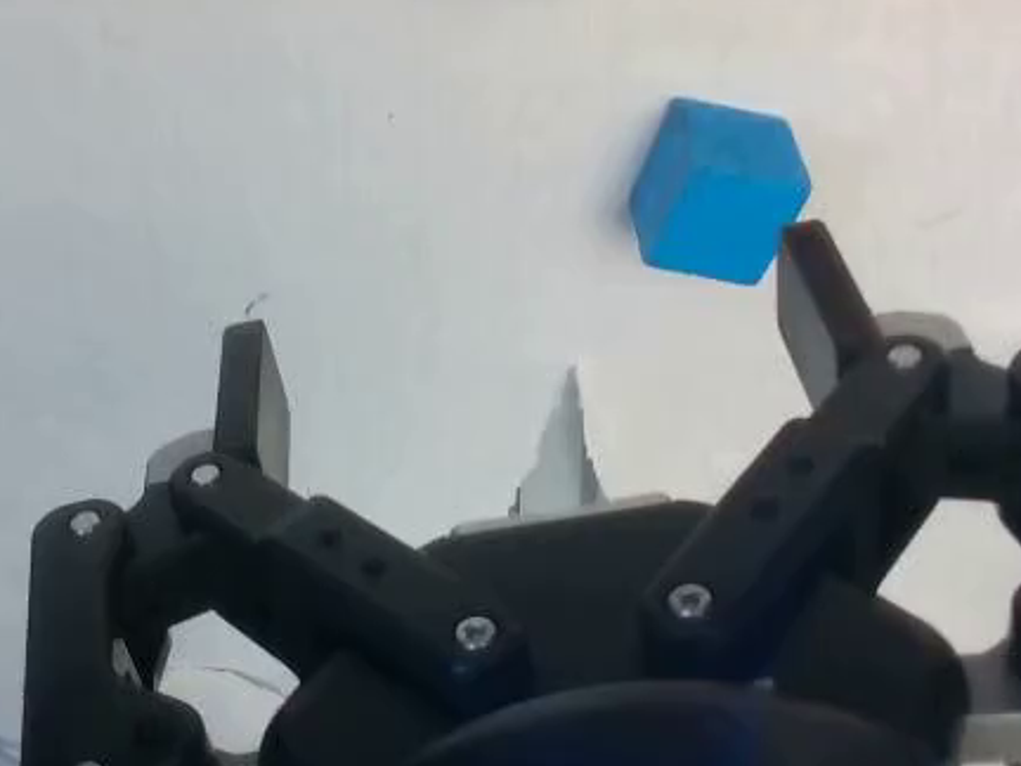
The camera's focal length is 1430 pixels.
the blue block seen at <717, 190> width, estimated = 0.07m
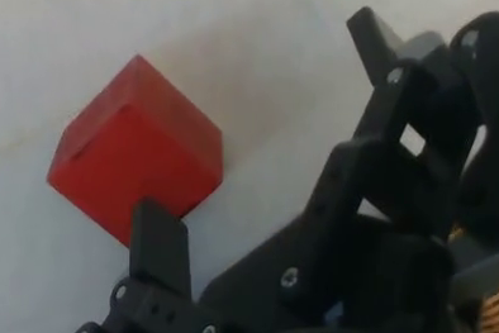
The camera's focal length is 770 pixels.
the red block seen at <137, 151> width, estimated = 0.06m
